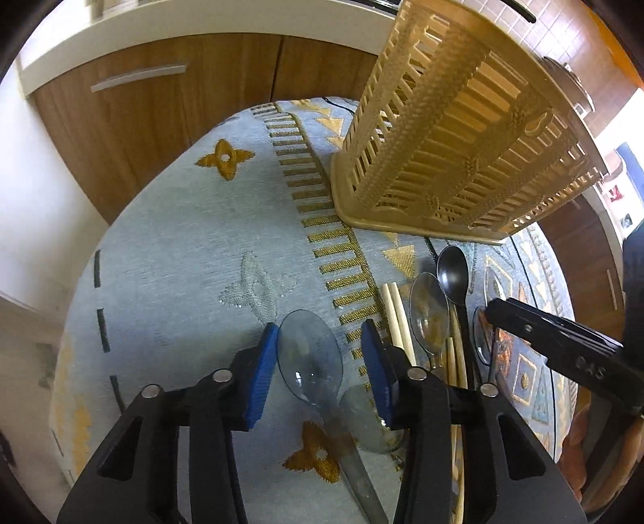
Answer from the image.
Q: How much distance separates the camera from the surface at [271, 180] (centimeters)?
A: ~16.3 cm
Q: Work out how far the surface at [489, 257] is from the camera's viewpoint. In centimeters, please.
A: ~19.4 cm
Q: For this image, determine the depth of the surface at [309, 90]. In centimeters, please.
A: ~24.1 cm
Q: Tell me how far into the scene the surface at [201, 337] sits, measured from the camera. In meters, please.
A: ~0.120 m
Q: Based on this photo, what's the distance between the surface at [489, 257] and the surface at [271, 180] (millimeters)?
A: ~201 mm
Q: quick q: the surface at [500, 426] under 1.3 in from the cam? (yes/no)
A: no
